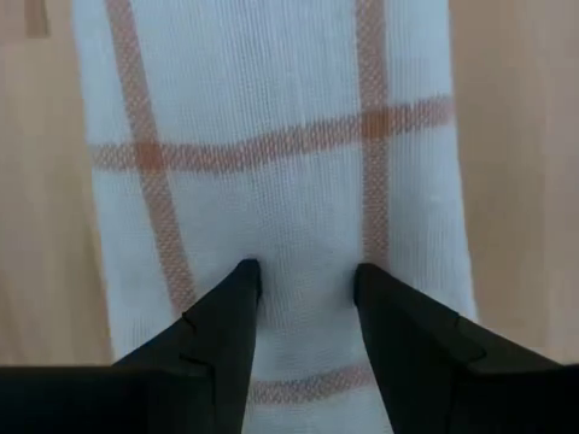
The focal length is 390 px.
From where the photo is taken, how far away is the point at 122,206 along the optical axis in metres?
0.107

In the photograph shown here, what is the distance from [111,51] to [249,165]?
0.153ft

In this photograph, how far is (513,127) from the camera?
11.3 cm

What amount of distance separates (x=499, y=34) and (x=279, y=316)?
3.94 inches

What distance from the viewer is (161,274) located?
0.111 m

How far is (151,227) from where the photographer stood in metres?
0.108

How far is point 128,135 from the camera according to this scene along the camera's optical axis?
0.340 feet

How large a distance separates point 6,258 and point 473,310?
0.140 meters

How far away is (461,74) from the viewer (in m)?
0.111

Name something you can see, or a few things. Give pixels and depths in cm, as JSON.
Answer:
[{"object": "cloth", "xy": [275, 109], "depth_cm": 10.4}]

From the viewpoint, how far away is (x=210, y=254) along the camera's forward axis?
0.110 m

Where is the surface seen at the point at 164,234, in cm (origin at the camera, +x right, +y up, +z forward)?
(-3.5, -0.5, 10.9)

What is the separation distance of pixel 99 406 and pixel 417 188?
94mm

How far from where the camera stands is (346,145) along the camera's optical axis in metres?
0.106

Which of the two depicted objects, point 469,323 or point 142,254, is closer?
point 469,323

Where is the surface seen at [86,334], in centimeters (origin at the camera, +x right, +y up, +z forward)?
(-6.2, -3.6, 11.6)

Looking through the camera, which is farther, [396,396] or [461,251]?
[461,251]
